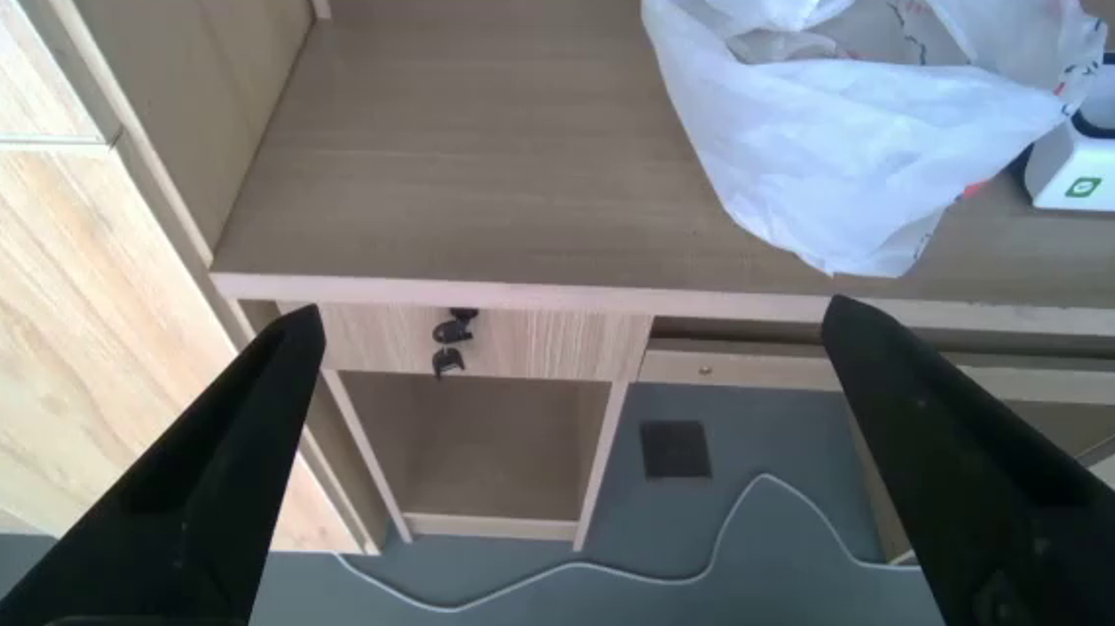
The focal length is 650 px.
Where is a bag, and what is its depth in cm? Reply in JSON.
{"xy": [863, 122], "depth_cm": 39.5}
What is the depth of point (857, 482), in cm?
112.9
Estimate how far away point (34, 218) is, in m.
0.407
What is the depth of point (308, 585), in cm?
101.0
